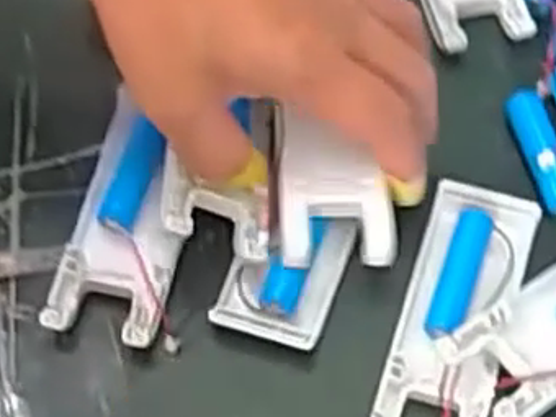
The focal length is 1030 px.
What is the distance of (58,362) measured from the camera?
0.378 metres

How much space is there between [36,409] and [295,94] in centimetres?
14.7

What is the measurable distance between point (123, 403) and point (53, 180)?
0.309ft

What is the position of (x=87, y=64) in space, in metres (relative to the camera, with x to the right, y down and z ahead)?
(-0.084, -0.063, 0.470)

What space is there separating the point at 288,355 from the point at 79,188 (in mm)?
107

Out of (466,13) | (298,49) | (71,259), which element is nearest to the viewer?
(298,49)

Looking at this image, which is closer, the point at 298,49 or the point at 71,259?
the point at 298,49

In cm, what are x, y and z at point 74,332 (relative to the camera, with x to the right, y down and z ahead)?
(-7.4, 4.6, 37.8)

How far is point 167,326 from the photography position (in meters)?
0.374

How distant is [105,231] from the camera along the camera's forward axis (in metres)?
0.390

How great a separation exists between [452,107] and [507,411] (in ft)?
0.477

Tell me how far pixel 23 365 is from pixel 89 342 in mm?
25

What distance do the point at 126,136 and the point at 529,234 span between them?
15.8cm

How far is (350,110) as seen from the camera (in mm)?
356

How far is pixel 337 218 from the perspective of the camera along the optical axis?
0.379m

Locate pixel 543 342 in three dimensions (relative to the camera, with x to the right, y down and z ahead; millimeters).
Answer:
(94, 47, 359)

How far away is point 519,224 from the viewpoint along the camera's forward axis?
389 mm

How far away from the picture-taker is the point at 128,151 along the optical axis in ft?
1.319

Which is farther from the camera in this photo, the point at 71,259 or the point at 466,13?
the point at 466,13

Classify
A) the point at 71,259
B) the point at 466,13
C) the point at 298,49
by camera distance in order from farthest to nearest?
the point at 466,13, the point at 71,259, the point at 298,49

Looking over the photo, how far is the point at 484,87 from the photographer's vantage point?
0.431m

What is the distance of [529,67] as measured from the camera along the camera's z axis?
1.408ft
